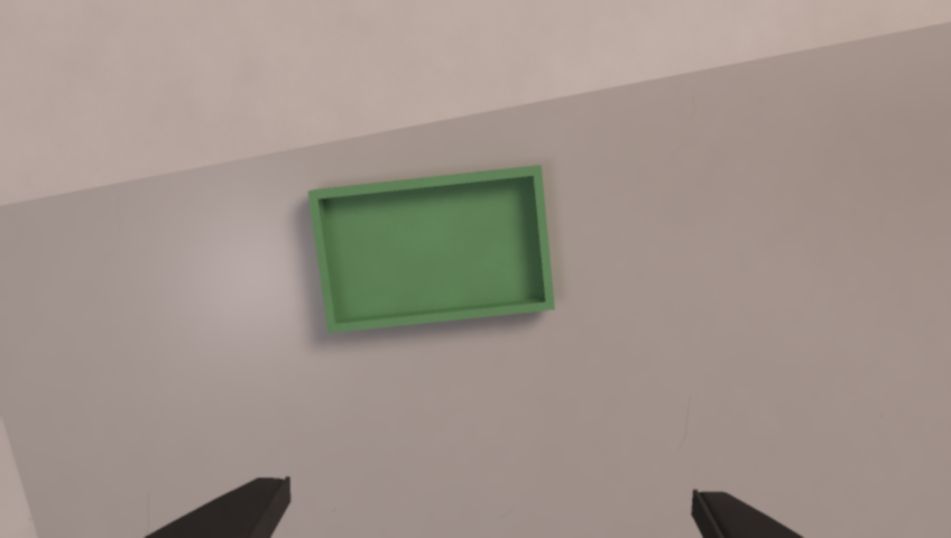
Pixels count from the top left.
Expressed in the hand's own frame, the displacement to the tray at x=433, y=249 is 1.0 inches to the left, 0.6 inches up and 7.6 inches forward.
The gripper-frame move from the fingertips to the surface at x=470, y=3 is 0.4 inches to the left, 4.5 inches up and 7.8 inches forward.
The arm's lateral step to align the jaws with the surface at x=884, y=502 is 6.8 inches to the right.
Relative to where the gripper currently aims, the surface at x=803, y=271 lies 5.1 inches to the right and 0.2 inches up.
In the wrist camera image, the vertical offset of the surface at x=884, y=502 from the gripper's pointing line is 3.9 inches down.
